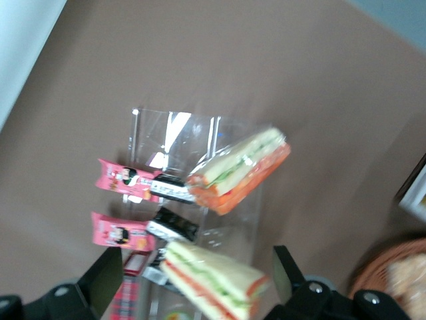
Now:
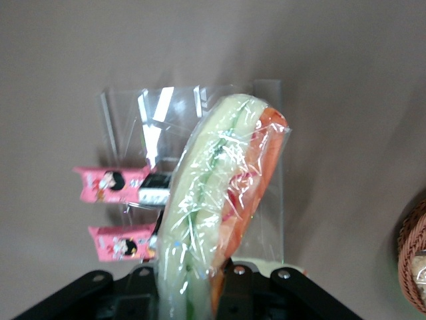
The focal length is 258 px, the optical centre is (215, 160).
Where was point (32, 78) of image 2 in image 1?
[87, 85]
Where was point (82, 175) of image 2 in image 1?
[104, 165]
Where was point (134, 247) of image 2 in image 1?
[126, 238]
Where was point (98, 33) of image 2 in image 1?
[147, 65]
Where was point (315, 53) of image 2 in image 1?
[304, 115]
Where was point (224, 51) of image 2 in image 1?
[237, 98]
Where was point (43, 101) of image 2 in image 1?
[89, 103]
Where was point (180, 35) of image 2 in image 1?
[208, 79]
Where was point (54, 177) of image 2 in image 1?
[75, 165]
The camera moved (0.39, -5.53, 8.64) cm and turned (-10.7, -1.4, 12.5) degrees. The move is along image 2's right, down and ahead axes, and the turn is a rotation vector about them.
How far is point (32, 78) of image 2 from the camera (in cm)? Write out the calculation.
In image 1: (87, 85)
Lens distortion: small
Corrected for the turn = (87, 85) rotated by (10.7, 1.4, -12.5) degrees = (68, 62)
Disparity in x = 68 - 32 = 36 px
Pixels from centre = 68 - 215 = -147 px
Depth = (focal length * move right - pixels from centre * move ahead) / disparity = (258 * 0.39 - (-147) * 8.64) / 36 = (100.62 - (-1270.08)) / 36 = 1370.7 / 36 = 38.1 cm
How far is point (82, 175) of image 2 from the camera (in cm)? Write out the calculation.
In image 1: (104, 165)
Lens distortion: small
Corrected for the turn = (104, 165) rotated by (10.7, 1.4, -12.5) degrees = (109, 140)
Disparity in y = 140 - 175 = -35 px
Pixels from centre = 140 - 160 = -20 px
Depth = (focal length * move down - pixels from centre * move ahead) / disparity = (258 * (-5.53) - (-20) * 8.64) / (-35) = (-1426.74 - (-172.8)) / (-35) = -1253.94 / (-35) = 35.8 cm
